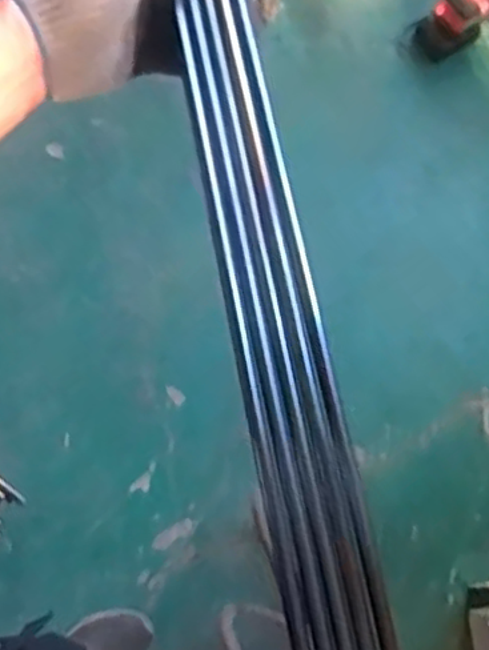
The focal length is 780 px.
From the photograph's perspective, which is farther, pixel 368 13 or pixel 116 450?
pixel 368 13

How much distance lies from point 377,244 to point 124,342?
574 mm

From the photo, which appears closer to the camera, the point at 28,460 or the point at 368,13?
the point at 28,460

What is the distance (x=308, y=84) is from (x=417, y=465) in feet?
2.856

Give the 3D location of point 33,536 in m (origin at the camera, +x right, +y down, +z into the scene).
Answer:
(-0.395, 0.396, 1.442)

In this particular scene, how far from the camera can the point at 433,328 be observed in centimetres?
158.2

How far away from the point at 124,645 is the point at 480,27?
141.1 cm

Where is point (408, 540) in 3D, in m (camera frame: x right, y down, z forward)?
(0.308, 0.409, 1.519)

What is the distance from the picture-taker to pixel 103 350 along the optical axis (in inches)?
60.07

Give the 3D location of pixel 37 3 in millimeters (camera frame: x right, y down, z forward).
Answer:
(-127, -197, 470)

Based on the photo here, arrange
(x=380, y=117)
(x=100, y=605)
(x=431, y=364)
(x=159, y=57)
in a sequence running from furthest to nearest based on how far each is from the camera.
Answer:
1. (x=380, y=117)
2. (x=431, y=364)
3. (x=100, y=605)
4. (x=159, y=57)

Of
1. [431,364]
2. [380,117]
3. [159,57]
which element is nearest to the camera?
[159,57]

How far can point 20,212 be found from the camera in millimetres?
1716

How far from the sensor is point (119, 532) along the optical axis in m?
1.463

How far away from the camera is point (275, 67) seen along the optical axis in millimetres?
1803

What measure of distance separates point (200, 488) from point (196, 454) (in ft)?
0.213

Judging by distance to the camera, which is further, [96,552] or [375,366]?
[375,366]

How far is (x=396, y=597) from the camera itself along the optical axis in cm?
150.3

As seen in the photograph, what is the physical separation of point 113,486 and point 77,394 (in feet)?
0.623

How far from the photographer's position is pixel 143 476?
4.876 ft

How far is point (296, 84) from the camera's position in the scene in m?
1.793

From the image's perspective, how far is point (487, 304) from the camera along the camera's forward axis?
1555 millimetres

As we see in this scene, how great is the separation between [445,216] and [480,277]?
151mm
